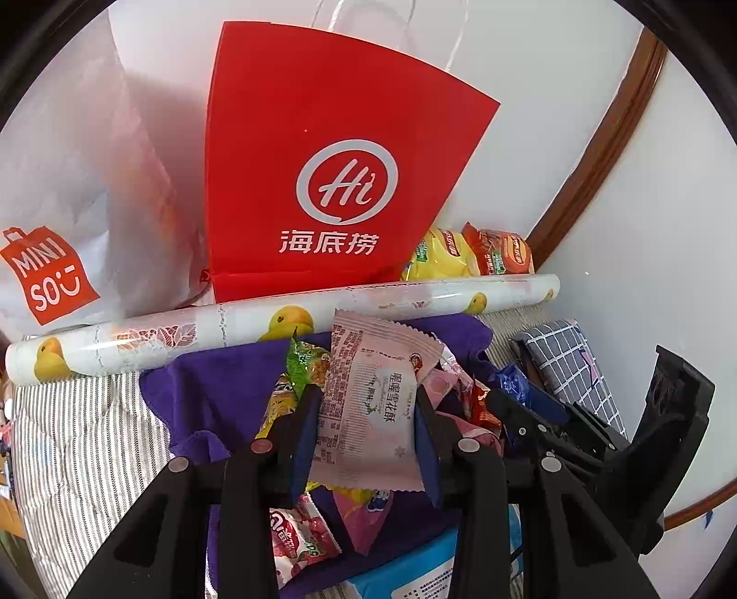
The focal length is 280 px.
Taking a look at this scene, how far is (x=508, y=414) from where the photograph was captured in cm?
16.8

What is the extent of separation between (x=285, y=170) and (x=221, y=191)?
1.98 inches

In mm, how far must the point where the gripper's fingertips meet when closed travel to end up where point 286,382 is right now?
122

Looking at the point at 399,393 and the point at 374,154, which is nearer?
the point at 399,393

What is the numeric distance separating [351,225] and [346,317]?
0.488 ft

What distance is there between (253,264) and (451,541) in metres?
0.30

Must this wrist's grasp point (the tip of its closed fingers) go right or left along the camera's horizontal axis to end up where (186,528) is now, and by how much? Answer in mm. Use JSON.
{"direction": "left", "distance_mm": 43}

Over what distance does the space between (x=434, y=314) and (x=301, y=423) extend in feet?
0.86

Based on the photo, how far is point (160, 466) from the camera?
17.2 cm

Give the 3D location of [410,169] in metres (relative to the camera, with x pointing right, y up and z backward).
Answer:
(0.040, 0.129, -0.215)

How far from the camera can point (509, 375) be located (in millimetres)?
193

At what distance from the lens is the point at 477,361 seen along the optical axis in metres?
0.31

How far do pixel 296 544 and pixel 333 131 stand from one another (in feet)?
1.00

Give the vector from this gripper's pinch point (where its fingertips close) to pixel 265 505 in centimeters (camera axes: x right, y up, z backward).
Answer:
(-2.5, -1.3, 7.2)

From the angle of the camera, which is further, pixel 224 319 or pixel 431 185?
pixel 431 185

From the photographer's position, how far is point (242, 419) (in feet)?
0.72

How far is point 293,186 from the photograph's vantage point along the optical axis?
19.7 cm

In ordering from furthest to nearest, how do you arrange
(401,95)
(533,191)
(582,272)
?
(582,272) > (533,191) > (401,95)

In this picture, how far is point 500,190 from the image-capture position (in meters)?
0.45

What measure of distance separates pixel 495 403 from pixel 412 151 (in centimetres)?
20.4

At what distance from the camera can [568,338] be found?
0.43 m

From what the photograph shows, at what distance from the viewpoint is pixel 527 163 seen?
1.356 ft

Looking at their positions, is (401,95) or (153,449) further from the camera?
(153,449)

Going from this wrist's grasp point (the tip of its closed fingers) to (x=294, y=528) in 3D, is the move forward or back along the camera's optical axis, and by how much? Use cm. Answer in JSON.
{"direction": "forward", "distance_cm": 3.6}

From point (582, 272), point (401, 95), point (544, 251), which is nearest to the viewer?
point (401, 95)

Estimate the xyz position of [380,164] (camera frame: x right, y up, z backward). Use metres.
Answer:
(0.013, 0.124, -0.202)

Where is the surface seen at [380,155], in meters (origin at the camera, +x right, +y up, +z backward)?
(0.013, 0.129, -0.194)
